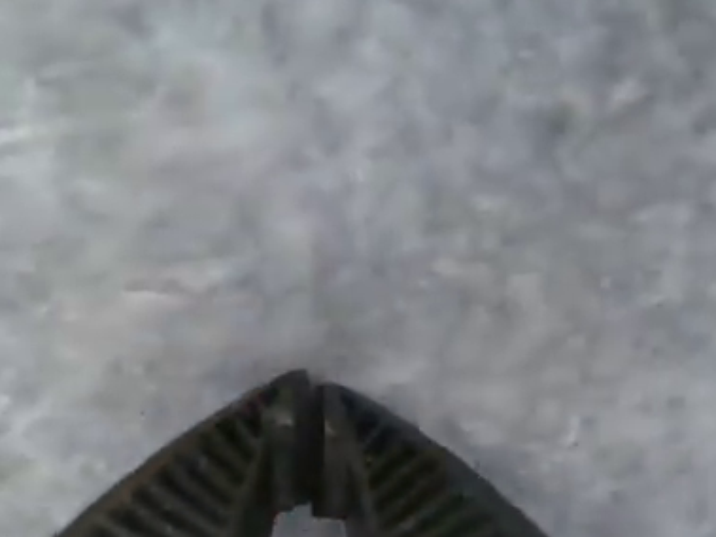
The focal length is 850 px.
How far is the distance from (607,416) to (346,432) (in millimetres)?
41

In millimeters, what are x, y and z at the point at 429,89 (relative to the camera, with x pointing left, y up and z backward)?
(-9, 24, -112)

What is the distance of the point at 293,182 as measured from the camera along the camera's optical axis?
113 millimetres

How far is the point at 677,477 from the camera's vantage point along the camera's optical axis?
0.421 feet

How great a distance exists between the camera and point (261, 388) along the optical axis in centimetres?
11.6

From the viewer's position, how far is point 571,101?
0.114 metres

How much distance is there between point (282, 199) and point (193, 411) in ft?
0.104

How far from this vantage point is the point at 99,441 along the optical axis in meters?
0.117

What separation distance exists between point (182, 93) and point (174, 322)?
0.099ft

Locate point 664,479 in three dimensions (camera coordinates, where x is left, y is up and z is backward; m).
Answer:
(-0.046, -0.032, -0.128)

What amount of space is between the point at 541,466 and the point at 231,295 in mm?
52

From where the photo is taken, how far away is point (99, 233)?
111 millimetres

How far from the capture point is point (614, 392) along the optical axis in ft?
0.408

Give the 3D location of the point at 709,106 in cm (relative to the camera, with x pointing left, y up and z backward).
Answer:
(-4.8, 2.2, -11.7)

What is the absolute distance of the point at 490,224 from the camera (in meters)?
0.117

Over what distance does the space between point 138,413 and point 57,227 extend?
0.027 meters

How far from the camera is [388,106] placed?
0.367 feet

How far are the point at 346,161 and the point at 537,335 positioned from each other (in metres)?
0.037
